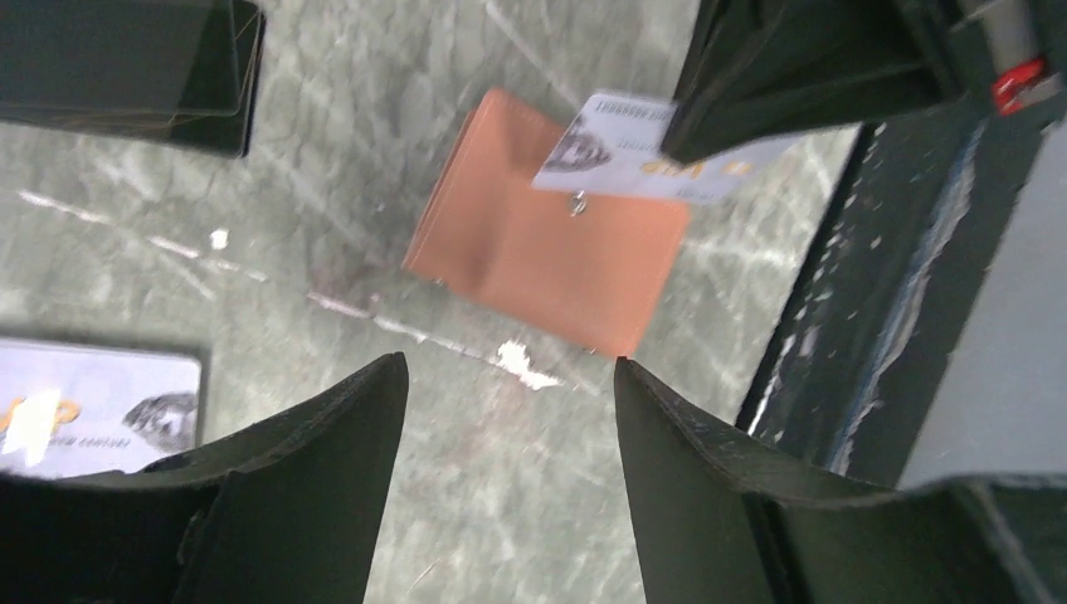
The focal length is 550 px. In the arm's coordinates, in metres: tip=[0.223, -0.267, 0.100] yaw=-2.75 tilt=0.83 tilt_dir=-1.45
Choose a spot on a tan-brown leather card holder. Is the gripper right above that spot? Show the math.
Tan-brown leather card holder: pixel (565, 269)
Spot straight below the gripper: (459, 326)
Error right in the picture: about 0.042 m
Error up in the picture: about 0.025 m
Picture right, in the arm's axes = (cos(yaw), sin(yaw)) = (cos(-2.75), sin(-2.75)) = (-0.924, -0.382)
Picture up, in the arm's axes = (-sin(yaw), cos(yaw)) = (0.382, -0.924)
Move = error right * picture right + error up * picture up = 0.042 * (-0.924, -0.382) + 0.025 * (0.382, -0.924) = (-0.029, -0.039) m
Goal = tip + move = (0.223, -0.267) + (-0.029, -0.039) = (0.194, -0.306) m
Length of the move = sqrt((-0.029)^2 + (-0.039)^2) = 0.049 m
Lined up (within 0.02 m)? 0.049 >= 0.02, so no
